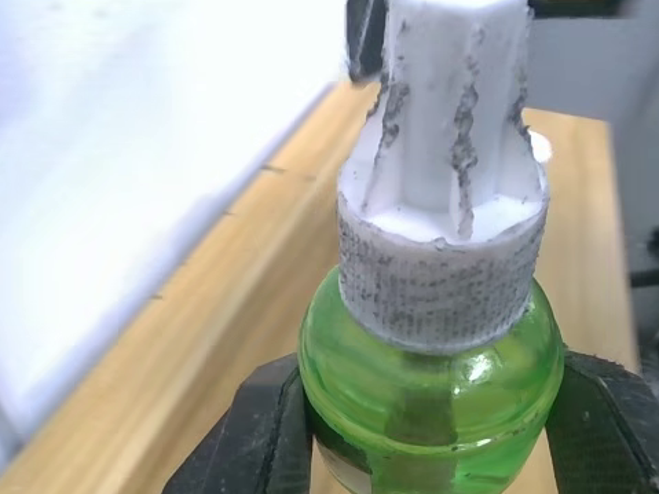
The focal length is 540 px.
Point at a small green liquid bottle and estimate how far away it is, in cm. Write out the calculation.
Location: (427, 436)
Opposite edges: (304, 388), (551, 405)
Size in the image = √((551 - 304)² + (405 - 388)²) = 248 px
Physical size ≈ 3.6 cm
Distance from the camera = focal length × physical size / size in the image = 540 × 3.6 / 248 = 7.8 cm
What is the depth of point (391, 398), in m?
0.071
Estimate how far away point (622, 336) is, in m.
0.328
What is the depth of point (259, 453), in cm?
6.5
